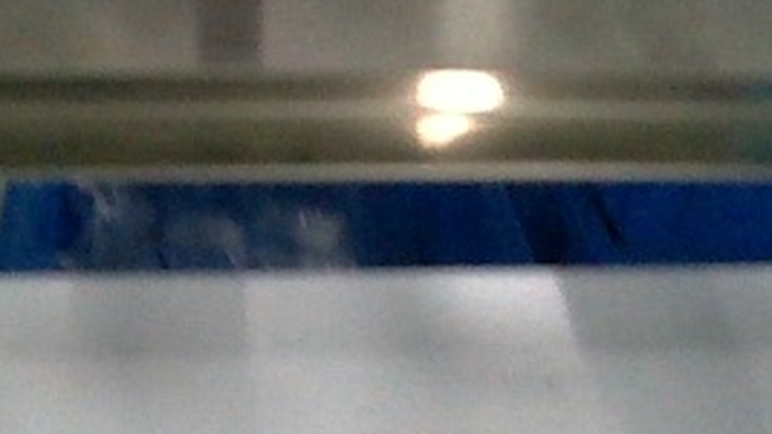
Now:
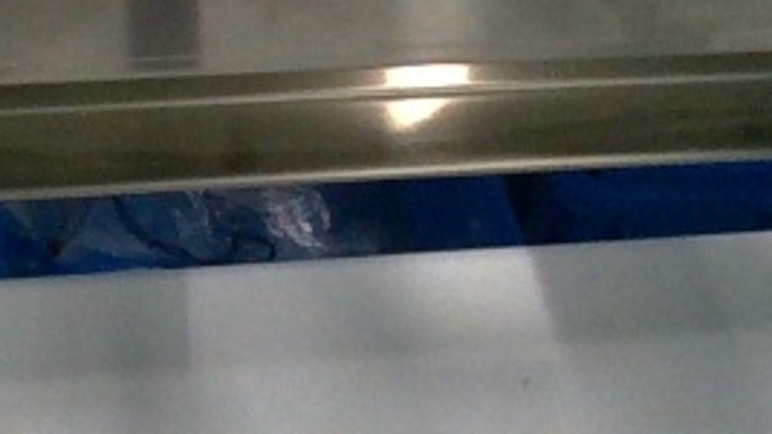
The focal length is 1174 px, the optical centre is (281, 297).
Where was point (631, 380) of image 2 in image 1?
[646, 387]
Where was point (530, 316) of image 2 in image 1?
[554, 326]
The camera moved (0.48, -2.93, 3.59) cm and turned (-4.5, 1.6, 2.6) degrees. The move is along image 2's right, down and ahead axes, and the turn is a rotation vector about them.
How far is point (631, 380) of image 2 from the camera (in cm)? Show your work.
In image 1: (646, 387)
Lens distortion: small
Corrected for the turn = (646, 387) rotated by (4.5, -1.6, -2.6) degrees = (611, 279)
Shift in y = 279 - 380 = -101 px
Pixels from centre = 279 - 297 = -18 px
Depth = (focal length · move down - pixels from centre · move ahead) / shift = (1174 · (-2.93) - (-18) · 3.59) / (-101) = (-3439.82 - (-64.62)) / (-101) = -3375.2 / (-101) = 33.4 cm
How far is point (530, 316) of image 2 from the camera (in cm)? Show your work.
In image 1: (554, 326)
Lens distortion: small
Corrected for the turn = (554, 326) rotated by (4.5, -1.6, -2.6) degrees = (519, 222)
Shift in y = 222 - 316 = -94 px
Pixels from centre = 222 - 297 = -75 px
Depth = (focal length · move down - pixels from centre · move ahead) / shift = (1174 · (-2.93) - (-75) · 3.59) / (-94) = (-3439.82 - (-269.25)) / (-94) = -3170.57 / (-94) = 33.7 cm
